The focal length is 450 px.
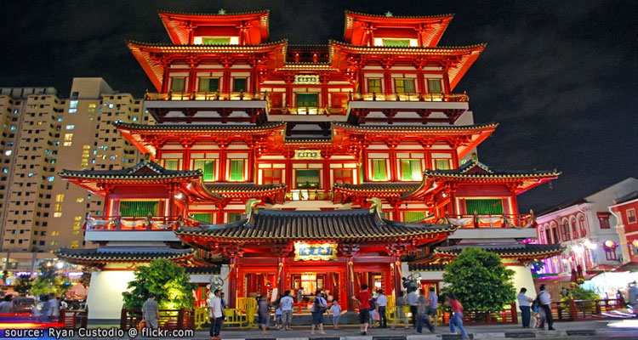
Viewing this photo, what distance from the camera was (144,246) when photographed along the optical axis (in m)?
27.5

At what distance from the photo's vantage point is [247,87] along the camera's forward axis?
1462 inches

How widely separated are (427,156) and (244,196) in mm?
14520

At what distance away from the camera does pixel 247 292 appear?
27609mm

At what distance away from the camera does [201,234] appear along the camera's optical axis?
21.2 meters

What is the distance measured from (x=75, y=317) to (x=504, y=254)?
23.1 meters

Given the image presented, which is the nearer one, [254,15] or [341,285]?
[341,285]

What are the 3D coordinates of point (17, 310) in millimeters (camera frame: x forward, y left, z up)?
(19781, 13186, -6156)

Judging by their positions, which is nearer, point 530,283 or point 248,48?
point 530,283

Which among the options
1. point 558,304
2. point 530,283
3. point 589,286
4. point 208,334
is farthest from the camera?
point 589,286

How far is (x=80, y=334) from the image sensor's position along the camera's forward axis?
17.4 m

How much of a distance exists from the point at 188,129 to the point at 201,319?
53.4 ft

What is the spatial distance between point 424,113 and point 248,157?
14391 millimetres

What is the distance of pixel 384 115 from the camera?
36.7 metres

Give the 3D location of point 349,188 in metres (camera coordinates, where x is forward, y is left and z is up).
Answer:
(31.91, -2.13, -1.29)

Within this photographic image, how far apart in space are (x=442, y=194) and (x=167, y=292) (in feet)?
62.1

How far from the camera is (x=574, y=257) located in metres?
54.1

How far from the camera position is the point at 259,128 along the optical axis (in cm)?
3331

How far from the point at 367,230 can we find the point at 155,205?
46.3 feet

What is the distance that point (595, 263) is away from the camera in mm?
49938

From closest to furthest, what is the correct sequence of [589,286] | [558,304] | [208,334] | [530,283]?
[208,334]
[558,304]
[530,283]
[589,286]

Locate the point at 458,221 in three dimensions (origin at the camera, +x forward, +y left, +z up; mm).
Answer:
(28547, -8830, -3247)

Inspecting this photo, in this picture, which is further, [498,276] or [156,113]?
[156,113]
